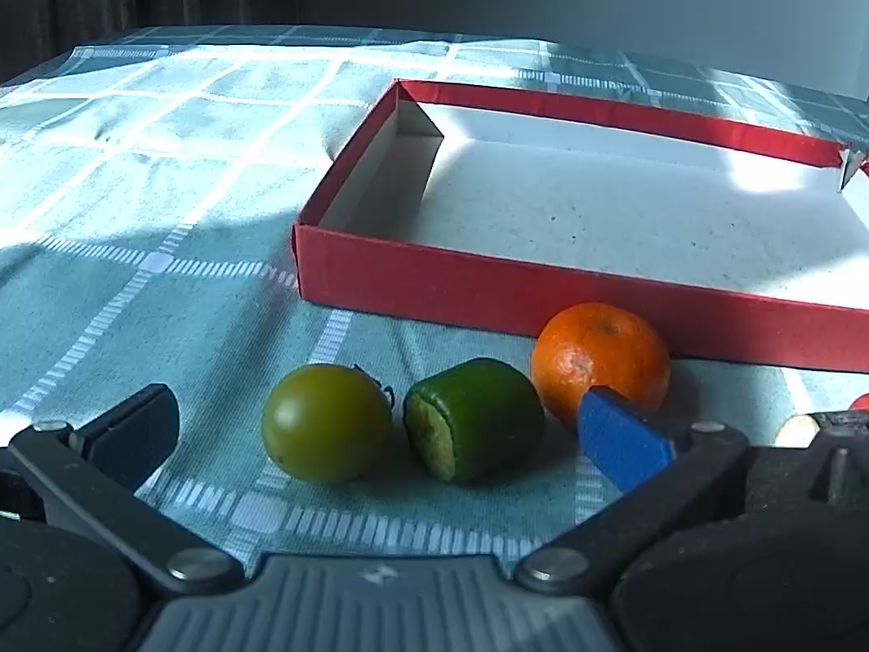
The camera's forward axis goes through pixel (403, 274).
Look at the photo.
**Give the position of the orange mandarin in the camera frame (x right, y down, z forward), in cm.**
(6.5, 3.5, 16.8)

